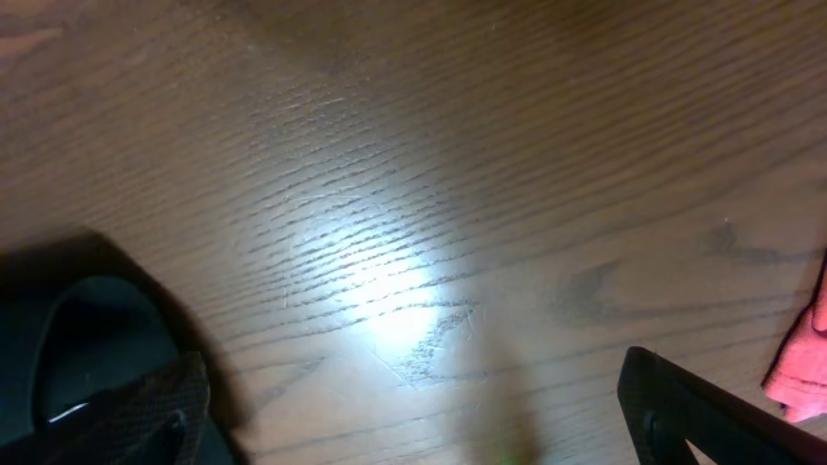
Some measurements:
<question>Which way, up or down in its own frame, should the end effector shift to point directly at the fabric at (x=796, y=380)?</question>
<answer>down</answer>
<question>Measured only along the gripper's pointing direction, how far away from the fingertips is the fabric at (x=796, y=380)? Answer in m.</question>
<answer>around 0.113 meters</answer>
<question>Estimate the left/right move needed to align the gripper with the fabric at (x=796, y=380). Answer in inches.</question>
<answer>right 8.8 inches</answer>
